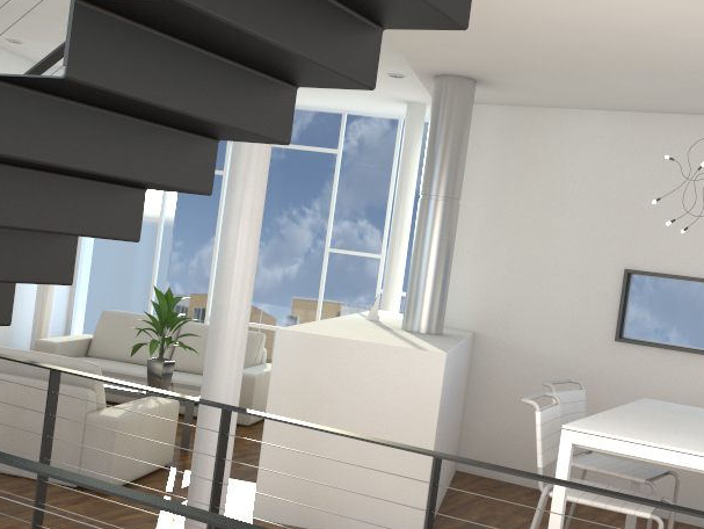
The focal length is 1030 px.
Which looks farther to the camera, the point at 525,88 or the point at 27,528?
the point at 525,88

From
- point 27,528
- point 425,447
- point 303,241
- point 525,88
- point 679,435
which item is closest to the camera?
point 679,435

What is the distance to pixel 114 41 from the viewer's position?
222cm

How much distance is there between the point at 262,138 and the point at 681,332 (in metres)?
3.64

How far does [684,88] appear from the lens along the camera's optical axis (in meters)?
4.99

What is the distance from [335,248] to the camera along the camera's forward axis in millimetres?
8982

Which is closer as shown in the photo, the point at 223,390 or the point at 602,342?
the point at 223,390

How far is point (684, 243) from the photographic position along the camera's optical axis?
5658 mm

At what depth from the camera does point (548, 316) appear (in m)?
5.98

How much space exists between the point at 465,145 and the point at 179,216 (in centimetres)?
438

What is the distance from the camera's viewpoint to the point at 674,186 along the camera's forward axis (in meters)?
5.70

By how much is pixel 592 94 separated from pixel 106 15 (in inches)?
147

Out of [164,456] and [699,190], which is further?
[699,190]

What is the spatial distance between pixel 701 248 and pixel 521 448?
59.6 inches

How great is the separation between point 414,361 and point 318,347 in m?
0.42

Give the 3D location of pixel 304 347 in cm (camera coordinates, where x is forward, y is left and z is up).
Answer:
(446, 21, -36)

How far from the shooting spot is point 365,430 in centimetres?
441

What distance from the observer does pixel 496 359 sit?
610 cm

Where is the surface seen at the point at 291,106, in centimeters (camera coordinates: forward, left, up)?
(290, 17, 45)

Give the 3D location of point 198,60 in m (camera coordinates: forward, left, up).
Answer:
(2.49, 0.37, 0.49)

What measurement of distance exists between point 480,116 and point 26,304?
4422 mm

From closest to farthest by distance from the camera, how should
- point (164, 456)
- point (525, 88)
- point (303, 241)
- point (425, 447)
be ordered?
point (425, 447) → point (164, 456) → point (525, 88) → point (303, 241)

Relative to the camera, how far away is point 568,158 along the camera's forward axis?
5970 mm
